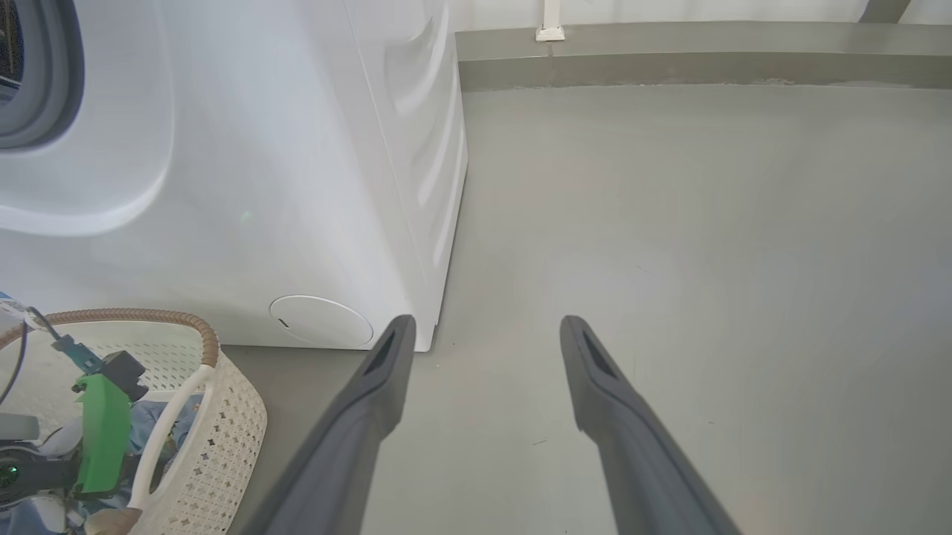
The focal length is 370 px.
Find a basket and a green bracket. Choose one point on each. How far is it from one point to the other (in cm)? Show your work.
Basket: at (193, 502), depth ~ 28.4 cm
Green bracket: at (107, 407), depth ~ 25.8 cm
Offset across the image ~ 9.5 cm
Depth offset = 28.4 - 25.8 = 2.6 cm
Total distance = sqrt(offset across the image**2 + depth offset**2) = sqrt(9.5**2 + 2.6**2) = 9.8 cm
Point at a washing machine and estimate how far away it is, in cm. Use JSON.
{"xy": [233, 134], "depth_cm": 22.1}
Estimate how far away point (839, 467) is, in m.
0.32
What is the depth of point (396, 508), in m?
0.34
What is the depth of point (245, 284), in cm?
34.6
